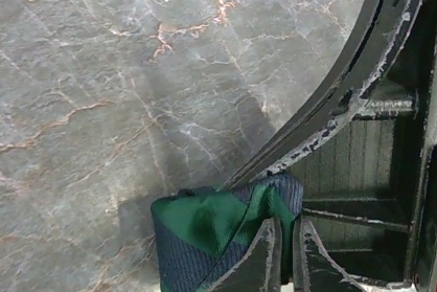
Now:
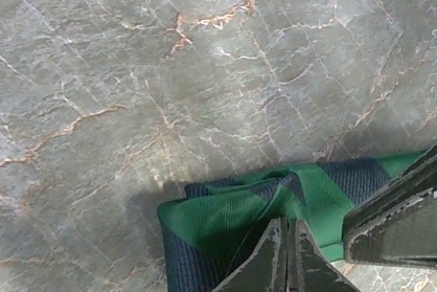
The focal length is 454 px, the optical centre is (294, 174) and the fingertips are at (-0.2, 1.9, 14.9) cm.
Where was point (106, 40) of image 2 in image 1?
[96, 44]
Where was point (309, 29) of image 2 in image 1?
[274, 39]
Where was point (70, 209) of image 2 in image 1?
[65, 191]
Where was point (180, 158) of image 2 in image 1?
[162, 148]
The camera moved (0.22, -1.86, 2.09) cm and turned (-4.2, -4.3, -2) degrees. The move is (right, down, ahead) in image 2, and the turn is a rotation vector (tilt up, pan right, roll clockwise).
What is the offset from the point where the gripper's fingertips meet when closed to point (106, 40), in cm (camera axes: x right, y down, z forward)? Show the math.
In image 1: (96, 44)
Lens distortion: small
With the camera's turn undone = (96, 44) rotated by (4.2, 4.3, 2) degrees = (136, 5)
Disparity in y = 5 - 40 = -35 px
Pixels from centre = 5 - 174 = -169 px
Depth = (focal length · move down - pixels from centre · move ahead) / disparity = (454 · (-1.86) - (-169) · 2.09) / (-35) = (-844.44 - (-353.21)) / (-35) = -491.23 / (-35) = 14.0 cm
Right of the camera = (x - centre x) · depth / focal length = (106 - 294) · 14.0 / 454 = -5.8 cm
Down from the camera = (y - centre y) · depth / focal length = (40 - 174) · 14.0 / 454 = -4.1 cm
Offset = (right, down, depth) - fingertips = (-5.8, -4.1, 14.0) - (-0.2, 1.9, 14.9) = (-5.6, -6.0, -0.9) cm
If I closed now, would that point be between the fingertips? no
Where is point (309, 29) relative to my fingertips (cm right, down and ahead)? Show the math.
In image 1: (274, 39)
Lens distortion: small
With the camera's turn undone = (274, 39) rotated by (4.2, 4.3, 2) degrees = (313, 2)
Disparity in y = 2 - 29 = -27 px
Pixels from centre = 2 - 174 = -172 px
Depth = (focal length · move down - pixels from centre · move ahead) / disparity = (454 · (-1.86) - (-172) · 2.09) / (-27) = (-844.44 - (-359.48)) / (-27) = -484.96 / (-27) = 18.0 cm
Right of the camera = (x - centre x) · depth / focal length = (309 - 294) · 18.0 / 454 = 0.6 cm
Down from the camera = (y - centre y) · depth / focal length = (29 - 174) · 18.0 / 454 = -5.7 cm
Offset = (right, down, depth) - fingertips = (0.6, -5.7, 18.0) - (-0.2, 1.9, 14.9) = (0.8, -7.6, 3.1) cm
If I closed now, would that point be between the fingertips? no
